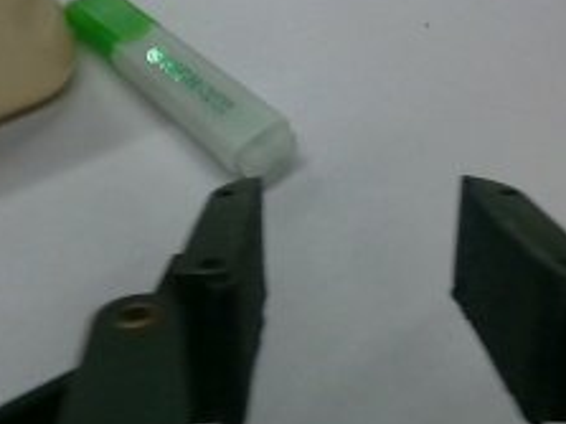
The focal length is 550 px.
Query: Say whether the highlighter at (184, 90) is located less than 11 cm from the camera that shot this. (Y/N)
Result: N
